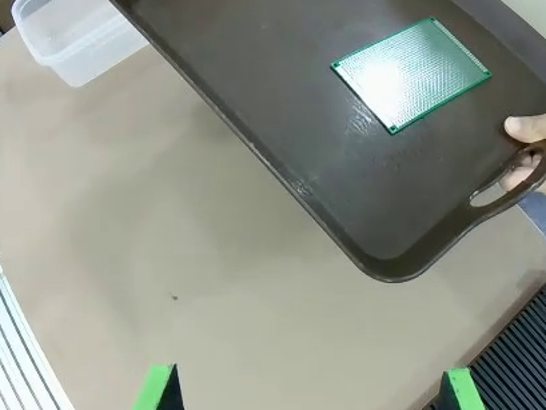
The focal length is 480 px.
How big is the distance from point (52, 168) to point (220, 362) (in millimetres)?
369

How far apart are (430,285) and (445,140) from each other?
226 millimetres

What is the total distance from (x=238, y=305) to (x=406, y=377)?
212mm

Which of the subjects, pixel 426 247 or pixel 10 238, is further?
pixel 10 238

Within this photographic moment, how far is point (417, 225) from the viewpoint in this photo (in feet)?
1.160

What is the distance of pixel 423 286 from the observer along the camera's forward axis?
0.544m

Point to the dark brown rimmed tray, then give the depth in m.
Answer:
(277,72), 0.409 m

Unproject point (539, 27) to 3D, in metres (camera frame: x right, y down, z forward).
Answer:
(0.297, -0.207, 0.462)

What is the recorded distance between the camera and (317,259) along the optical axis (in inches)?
22.37

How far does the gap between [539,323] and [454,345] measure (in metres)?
0.108

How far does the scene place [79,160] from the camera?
65.1 cm

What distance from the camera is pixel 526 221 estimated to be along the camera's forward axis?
563mm

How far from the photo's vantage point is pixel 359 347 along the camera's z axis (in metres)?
0.524

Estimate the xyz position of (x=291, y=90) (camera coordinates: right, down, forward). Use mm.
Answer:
(15, -98, 402)

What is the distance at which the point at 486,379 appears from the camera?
475mm

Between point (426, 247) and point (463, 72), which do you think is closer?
point (426, 247)

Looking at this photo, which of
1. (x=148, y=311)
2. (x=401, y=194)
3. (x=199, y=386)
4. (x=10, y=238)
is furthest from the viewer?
(x=10, y=238)

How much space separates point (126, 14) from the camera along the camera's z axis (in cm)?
42.0
